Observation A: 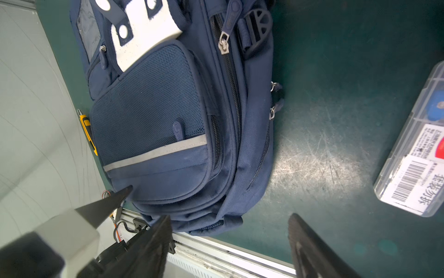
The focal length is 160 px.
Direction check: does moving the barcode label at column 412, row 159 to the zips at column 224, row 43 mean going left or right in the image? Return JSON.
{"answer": "left"}
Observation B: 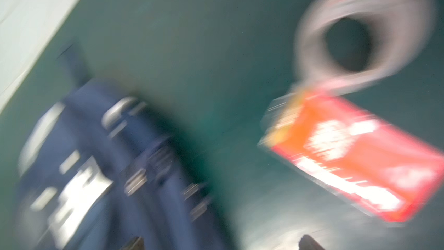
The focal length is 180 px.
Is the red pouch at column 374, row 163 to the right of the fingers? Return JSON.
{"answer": true}
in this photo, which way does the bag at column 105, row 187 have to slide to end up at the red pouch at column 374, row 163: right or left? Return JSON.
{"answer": "right"}
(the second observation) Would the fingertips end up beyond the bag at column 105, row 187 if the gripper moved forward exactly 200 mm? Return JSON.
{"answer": true}
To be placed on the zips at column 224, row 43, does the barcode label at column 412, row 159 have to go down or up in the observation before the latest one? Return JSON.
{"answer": "up"}
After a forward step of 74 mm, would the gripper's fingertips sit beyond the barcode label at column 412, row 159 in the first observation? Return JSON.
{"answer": true}
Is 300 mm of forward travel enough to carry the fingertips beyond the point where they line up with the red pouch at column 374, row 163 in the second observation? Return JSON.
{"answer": true}
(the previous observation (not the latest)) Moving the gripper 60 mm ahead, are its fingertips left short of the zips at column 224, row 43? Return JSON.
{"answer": true}
